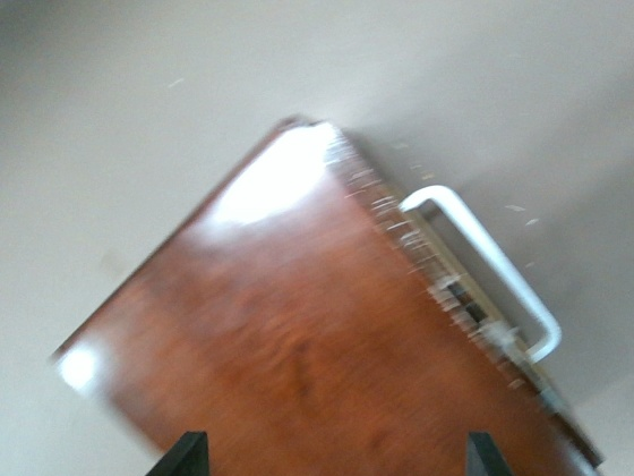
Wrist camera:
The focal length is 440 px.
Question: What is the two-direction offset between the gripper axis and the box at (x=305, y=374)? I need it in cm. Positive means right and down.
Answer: -3.3, 2.0

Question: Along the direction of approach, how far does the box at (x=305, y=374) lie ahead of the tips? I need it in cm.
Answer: 14.7

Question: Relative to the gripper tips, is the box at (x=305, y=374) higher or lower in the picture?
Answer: higher

